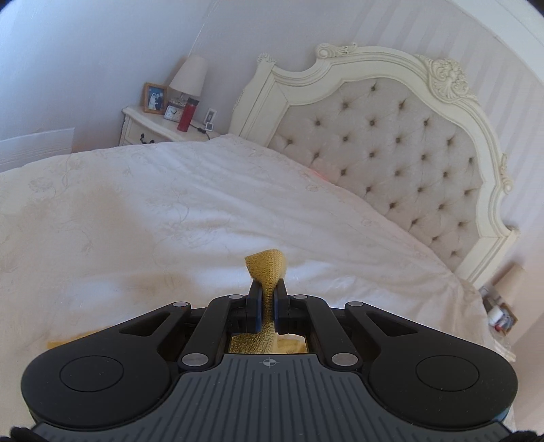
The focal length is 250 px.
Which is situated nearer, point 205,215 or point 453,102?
point 205,215

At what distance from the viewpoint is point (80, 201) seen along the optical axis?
0.39 meters

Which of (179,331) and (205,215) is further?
(205,215)

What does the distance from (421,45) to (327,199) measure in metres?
1.05

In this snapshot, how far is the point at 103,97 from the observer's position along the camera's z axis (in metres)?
1.01

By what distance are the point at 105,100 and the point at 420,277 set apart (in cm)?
171.7

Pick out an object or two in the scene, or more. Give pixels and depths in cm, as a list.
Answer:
- sleeve cuff [266, 263]: 13.9 cm
- lamp [189, 77]: 123.6 cm

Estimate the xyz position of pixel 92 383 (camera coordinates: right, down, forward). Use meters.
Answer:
(-0.044, 0.039, 0.043)

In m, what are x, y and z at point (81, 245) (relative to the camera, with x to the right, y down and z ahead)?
(-0.305, 0.029, 0.331)

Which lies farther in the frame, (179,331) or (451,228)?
(451,228)

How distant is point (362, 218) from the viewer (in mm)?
965

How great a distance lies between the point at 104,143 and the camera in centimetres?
121.8

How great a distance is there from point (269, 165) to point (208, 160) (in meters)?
0.27

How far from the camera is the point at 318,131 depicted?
121.0cm

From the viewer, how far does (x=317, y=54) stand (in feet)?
3.53

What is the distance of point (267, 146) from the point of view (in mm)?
1330

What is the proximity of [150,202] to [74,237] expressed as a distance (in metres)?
0.19

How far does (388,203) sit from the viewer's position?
1209 millimetres
